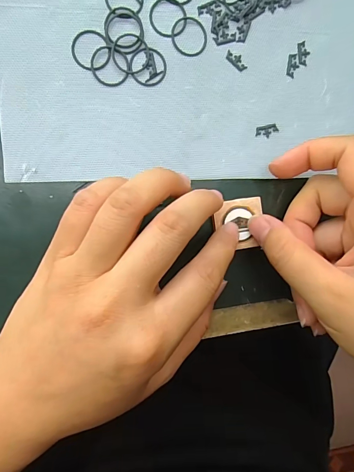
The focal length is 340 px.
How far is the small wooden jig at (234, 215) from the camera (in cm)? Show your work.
Endpoints: (238, 198), (238, 249)
True size ~ 3.0 cm
Size in pixels = 249 - 198 = 51 px
Distance from the camera = focal length * true size / size in pixels = 340 * 3.0 / 51 = 20.0 cm
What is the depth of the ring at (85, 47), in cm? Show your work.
Endpoints: (93, 30), (93, 72)
True size ~ 2.3 cm
Size in pixels = 72 - 30 = 42 px
Distance from the camera = focal length * true size / size in pixels = 340 * 2.3 / 42 = 18.6 cm
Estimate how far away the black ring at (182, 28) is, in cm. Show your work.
Endpoints: (189, 16), (189, 57)
True size ~ 2.3 cm
Size in pixels = 57 - 16 = 41 px
Distance from the camera = focal length * true size / size in pixels = 340 * 2.3 / 41 = 19.1 cm
